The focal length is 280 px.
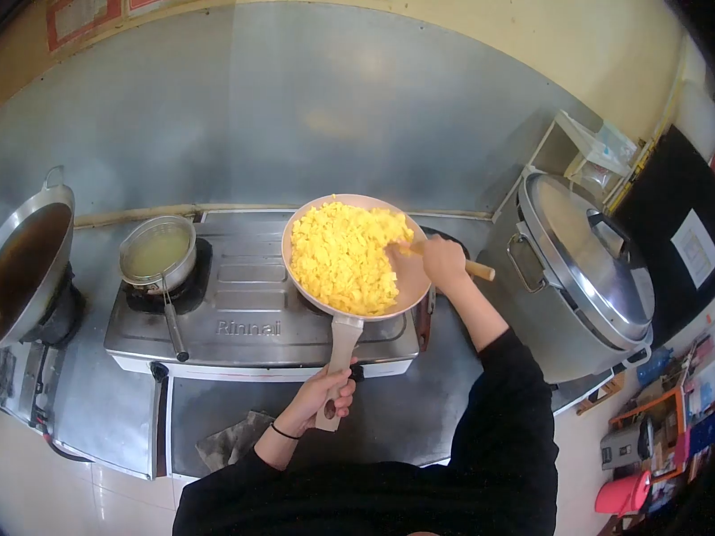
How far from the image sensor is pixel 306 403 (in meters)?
0.33

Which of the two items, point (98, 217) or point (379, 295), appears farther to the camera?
point (98, 217)

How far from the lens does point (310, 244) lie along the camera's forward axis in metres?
0.54

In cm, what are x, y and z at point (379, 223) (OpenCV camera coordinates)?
(4.7, -9.4, 58.0)

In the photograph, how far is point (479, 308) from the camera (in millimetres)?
381

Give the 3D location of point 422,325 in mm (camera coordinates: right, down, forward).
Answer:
(158, 138, 649)

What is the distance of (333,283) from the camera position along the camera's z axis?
0.51 m

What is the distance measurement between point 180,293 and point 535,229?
730 millimetres

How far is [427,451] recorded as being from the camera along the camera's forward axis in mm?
514

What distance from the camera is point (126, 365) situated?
0.43 metres

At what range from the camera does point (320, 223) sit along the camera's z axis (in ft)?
1.86

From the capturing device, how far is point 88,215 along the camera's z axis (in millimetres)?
648

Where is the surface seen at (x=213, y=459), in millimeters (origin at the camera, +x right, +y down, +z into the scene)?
(-279, 391, 401)

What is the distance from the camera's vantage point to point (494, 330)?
14.11 inches

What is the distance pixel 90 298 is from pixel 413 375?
0.97m

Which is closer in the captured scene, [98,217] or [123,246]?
[123,246]

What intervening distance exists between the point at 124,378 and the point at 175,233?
39.3cm

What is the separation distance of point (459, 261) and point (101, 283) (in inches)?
38.41

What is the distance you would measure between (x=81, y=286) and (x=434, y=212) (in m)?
1.27

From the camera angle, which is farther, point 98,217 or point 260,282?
point 98,217

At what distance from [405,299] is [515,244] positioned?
0.801 feet
